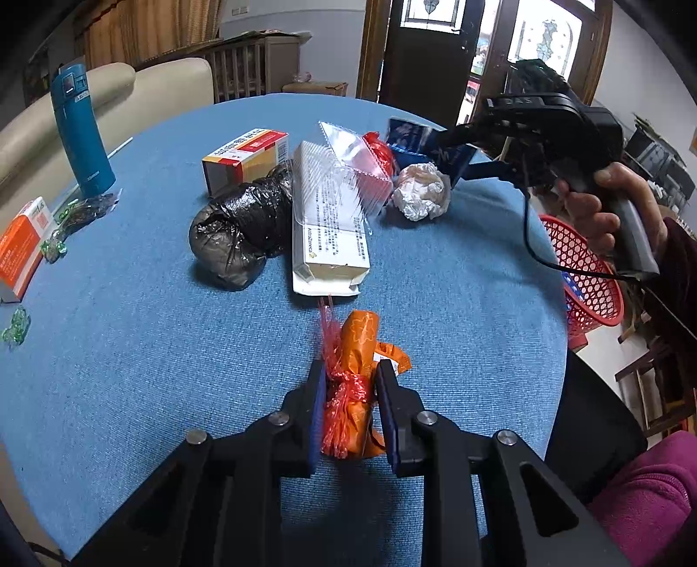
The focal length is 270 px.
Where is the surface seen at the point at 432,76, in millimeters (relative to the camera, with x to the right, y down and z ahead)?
(604, -1599, 1343)

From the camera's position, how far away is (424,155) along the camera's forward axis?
0.715 ft

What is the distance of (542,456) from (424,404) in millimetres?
94

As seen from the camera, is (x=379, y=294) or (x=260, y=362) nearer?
(x=260, y=362)

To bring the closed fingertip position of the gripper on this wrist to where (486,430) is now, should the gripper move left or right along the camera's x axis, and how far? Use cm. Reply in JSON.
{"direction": "right", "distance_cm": 8.1}

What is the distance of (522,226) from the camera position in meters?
0.253

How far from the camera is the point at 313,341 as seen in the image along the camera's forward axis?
0.154 m

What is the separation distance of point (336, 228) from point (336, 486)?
147 mm

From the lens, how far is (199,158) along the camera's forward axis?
0.290 m

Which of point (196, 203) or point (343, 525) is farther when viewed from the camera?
point (196, 203)

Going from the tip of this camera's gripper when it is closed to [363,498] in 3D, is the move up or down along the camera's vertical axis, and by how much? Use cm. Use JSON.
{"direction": "down", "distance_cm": 6.2}

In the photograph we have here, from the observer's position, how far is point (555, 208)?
1.330 m

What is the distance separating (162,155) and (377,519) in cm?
50.8

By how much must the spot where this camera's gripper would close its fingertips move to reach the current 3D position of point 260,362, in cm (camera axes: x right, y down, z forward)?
(-4.9, 0.1, 1.2)

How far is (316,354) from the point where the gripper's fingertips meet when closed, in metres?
0.026

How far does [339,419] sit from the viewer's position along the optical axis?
0.102 metres

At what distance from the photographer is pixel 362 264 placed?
162 mm

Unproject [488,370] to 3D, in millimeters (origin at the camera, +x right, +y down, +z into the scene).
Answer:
(89, 45, 150)

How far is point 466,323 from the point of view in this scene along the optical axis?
169 millimetres

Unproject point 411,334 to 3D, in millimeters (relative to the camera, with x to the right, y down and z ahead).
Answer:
(39, 22, 162)

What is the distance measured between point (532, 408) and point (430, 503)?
13.4 centimetres

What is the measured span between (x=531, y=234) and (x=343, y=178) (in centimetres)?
22.6

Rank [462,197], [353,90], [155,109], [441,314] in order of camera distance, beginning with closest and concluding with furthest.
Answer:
[441,314] < [462,197] < [155,109] < [353,90]

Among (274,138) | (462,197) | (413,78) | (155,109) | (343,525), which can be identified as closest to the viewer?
(343,525)

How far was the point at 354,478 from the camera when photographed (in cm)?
11.1

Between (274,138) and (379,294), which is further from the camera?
(274,138)

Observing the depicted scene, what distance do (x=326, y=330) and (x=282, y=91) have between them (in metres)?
2.266
